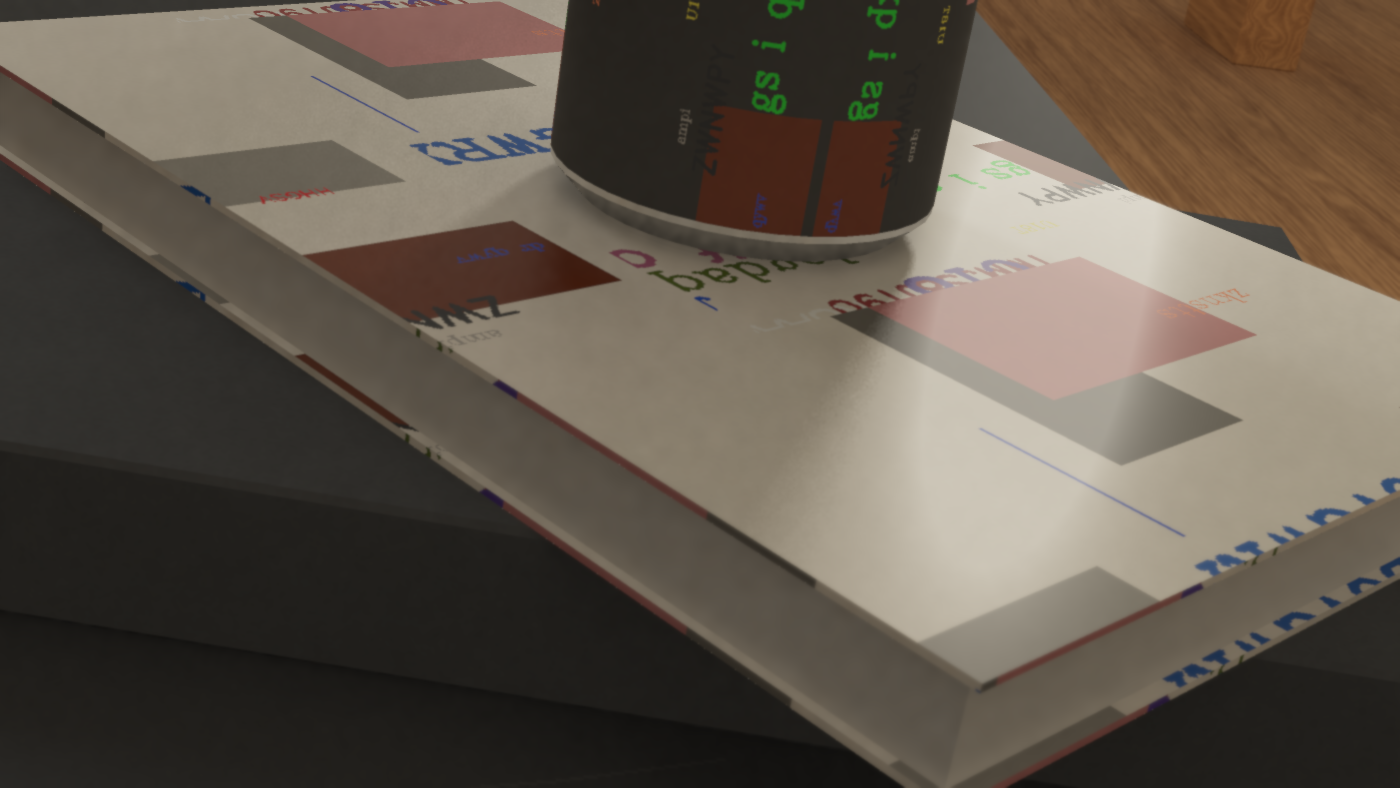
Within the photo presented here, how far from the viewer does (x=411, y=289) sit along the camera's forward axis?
0.737 feet

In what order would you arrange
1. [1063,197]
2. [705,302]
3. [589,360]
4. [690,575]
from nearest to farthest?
[690,575] < [589,360] < [705,302] < [1063,197]

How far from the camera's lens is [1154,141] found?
9.515 feet

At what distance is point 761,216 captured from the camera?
245 millimetres

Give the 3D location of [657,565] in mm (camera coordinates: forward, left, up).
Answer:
(196, 4, -17)

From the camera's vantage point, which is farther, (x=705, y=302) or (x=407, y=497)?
(x=705, y=302)

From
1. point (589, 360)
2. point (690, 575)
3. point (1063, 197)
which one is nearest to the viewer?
point (690, 575)

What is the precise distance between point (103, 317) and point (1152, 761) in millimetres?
133

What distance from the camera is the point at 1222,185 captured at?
2.74 m

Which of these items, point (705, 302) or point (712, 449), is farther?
point (705, 302)

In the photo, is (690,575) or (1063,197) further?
(1063,197)

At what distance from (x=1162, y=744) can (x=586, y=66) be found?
10.9cm

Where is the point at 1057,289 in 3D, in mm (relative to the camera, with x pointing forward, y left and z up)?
(259, -47, 14)

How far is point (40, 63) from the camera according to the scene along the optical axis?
279 millimetres

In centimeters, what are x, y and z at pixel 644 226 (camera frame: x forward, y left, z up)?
(25.2, 0.7, 2.1)

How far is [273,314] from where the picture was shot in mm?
239

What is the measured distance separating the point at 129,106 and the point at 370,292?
0.220 ft

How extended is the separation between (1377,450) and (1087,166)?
223mm

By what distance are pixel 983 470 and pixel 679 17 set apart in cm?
7.0

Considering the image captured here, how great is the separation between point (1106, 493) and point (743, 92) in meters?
0.07

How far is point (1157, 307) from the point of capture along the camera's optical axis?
0.26 metres

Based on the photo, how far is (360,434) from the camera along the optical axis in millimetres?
221

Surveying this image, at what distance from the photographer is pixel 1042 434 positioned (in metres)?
0.21
